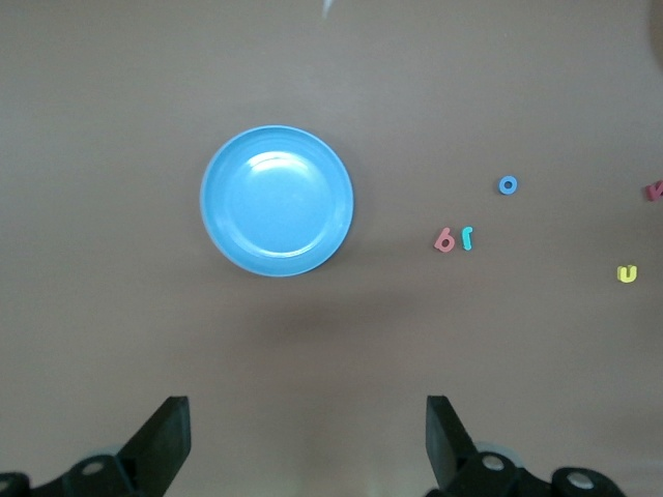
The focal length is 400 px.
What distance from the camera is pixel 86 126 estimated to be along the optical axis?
20.46 inches

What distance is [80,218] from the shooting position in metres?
0.544

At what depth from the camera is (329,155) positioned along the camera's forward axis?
514 mm

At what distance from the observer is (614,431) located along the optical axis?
2.092ft

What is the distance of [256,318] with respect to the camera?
1.905 feet

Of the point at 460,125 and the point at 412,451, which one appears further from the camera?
the point at 412,451

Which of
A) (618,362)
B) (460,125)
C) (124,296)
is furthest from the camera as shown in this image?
(618,362)

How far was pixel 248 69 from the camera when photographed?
511 millimetres

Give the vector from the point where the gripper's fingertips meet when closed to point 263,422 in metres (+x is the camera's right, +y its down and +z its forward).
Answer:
(-0.099, 0.200, 0.452)

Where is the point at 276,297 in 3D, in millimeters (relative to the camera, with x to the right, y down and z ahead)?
(-84, 64, 575)

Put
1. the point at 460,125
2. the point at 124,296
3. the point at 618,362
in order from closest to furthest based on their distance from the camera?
the point at 460,125 → the point at 124,296 → the point at 618,362

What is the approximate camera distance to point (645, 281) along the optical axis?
586 millimetres

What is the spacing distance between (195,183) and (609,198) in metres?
0.574

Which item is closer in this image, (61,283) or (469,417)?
(61,283)

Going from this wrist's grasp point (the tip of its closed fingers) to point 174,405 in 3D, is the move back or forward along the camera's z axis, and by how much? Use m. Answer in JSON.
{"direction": "back", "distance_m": 0.025}

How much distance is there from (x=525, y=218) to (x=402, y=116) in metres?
0.225

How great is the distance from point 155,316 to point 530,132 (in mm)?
581

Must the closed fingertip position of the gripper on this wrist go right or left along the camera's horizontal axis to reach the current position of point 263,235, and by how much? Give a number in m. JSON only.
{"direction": "left", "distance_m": 0.087}

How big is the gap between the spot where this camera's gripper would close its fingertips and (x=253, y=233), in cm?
40.7

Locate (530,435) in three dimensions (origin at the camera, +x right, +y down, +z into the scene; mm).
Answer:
(313, 291, 634)

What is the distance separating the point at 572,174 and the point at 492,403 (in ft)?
1.178

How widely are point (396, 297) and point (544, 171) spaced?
0.268 meters

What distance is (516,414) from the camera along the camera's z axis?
0.626m

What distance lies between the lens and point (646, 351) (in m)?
0.610

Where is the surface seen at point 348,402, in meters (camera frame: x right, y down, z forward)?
(0.021, 0.228, 0.613)

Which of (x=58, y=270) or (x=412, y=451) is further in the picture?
(x=412, y=451)

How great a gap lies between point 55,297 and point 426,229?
0.534 m
